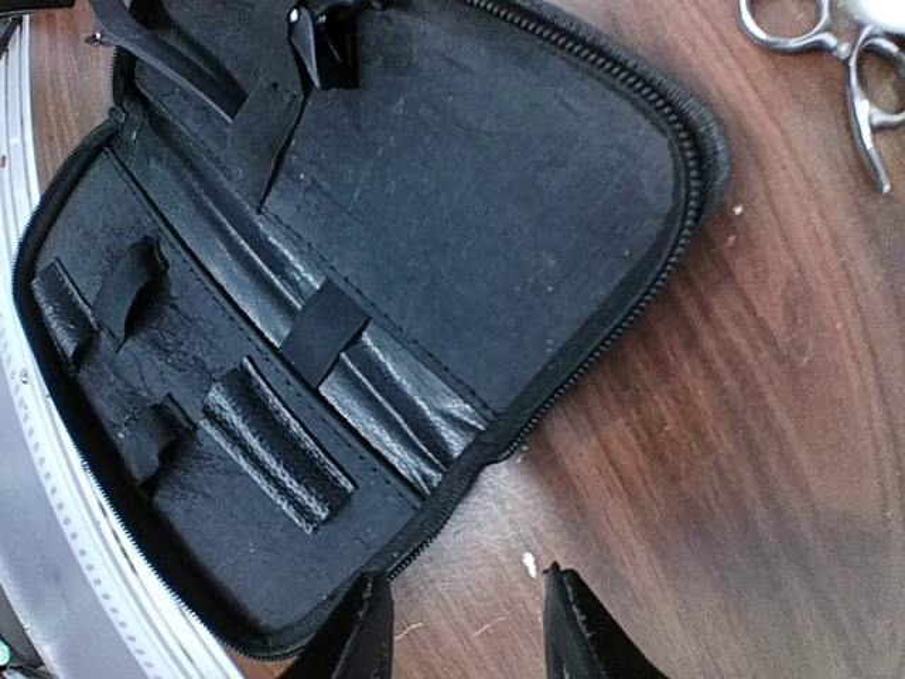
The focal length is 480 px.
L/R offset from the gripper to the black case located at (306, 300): Left by 5 cm.
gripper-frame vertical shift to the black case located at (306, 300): Up by 4 cm.
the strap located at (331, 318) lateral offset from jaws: Left by 4 cm.
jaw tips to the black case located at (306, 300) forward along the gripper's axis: 6 cm.
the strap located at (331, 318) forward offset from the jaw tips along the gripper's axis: 6 cm.
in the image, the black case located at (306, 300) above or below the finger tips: Above.
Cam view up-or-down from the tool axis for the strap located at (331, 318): Up.
